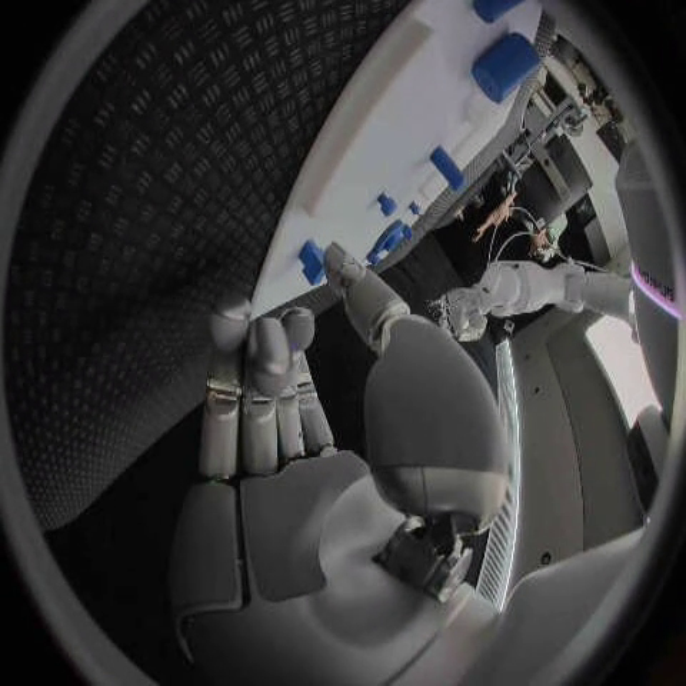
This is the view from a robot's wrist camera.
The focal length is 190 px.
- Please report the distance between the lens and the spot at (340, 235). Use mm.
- 187 mm.
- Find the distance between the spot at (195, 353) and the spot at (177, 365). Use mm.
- 18 mm.
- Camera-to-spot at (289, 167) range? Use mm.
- 89 mm.
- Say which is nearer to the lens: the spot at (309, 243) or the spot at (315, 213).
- The spot at (315, 213).
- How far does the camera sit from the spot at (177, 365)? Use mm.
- 137 mm.
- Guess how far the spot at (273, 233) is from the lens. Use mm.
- 124 mm.
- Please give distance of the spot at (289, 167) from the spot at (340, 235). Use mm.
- 104 mm.
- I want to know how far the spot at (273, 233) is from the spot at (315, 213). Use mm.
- 36 mm.
